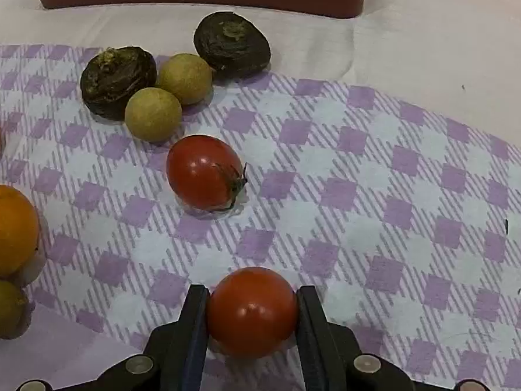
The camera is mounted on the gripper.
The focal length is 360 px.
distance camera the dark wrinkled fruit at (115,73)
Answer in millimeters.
149 mm
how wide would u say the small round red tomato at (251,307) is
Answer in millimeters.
28 mm
